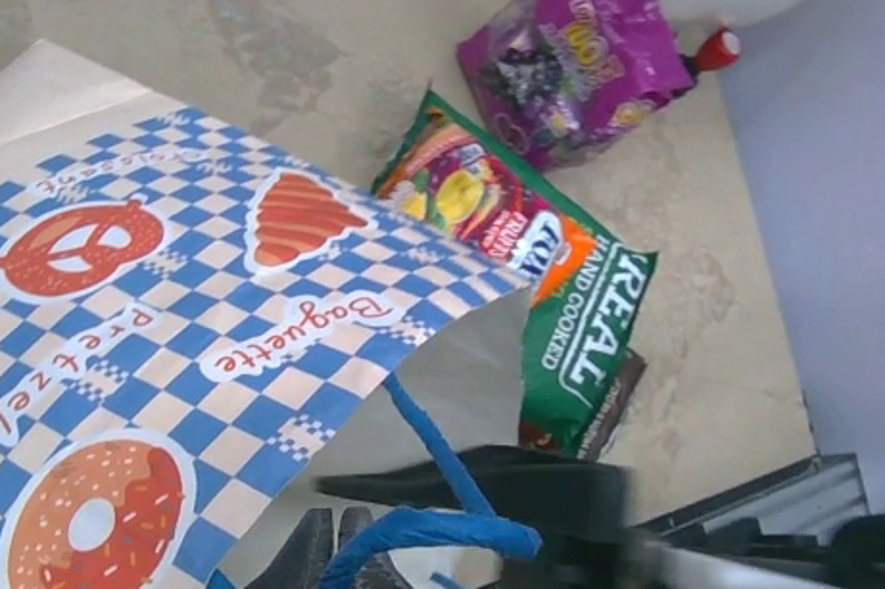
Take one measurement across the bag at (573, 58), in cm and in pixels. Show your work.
Actual size ≈ 15.4 cm
Edge pixels: (479, 104), (662, 16)
Size in pixels = sqrt((662 - 479)^2 + (104 - 16)^2) = 203 px
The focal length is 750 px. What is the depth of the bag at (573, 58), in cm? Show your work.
Depth = focal length * actual size / size in pixels = 750 * 15.4 / 203 = 56.9 cm
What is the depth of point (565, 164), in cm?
61.7
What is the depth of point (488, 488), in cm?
24.8
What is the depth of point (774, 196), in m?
0.84
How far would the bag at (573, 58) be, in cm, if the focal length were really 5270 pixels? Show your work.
Depth = focal length * actual size / size in pixels = 5270 * 15.4 / 203 = 399.8 cm
